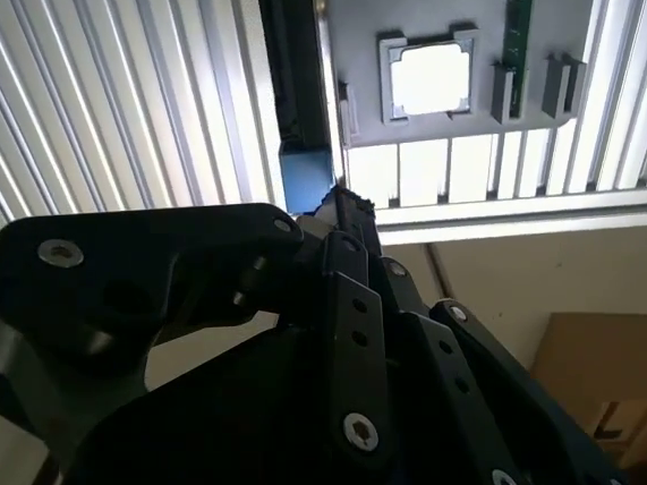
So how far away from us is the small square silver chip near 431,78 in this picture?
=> About 28.7 centimetres from the camera.
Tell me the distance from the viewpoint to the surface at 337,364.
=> About 7.2 centimetres from the camera.
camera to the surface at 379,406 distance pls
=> About 6.9 centimetres from the camera.
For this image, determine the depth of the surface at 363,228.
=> 13.7 centimetres, roughly.
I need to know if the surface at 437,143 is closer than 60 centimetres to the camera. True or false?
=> True.
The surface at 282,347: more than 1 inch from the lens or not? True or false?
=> True.
